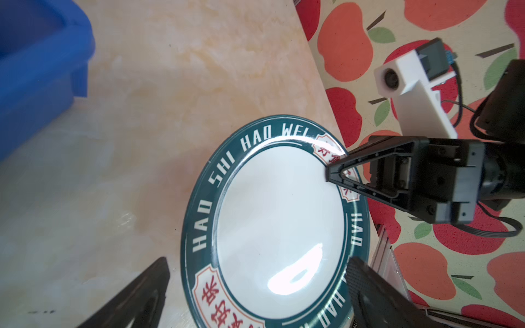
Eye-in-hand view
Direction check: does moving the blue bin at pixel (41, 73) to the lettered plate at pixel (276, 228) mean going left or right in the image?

right

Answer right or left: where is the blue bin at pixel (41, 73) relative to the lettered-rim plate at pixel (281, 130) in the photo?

left

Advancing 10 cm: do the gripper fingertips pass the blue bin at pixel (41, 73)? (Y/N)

Y

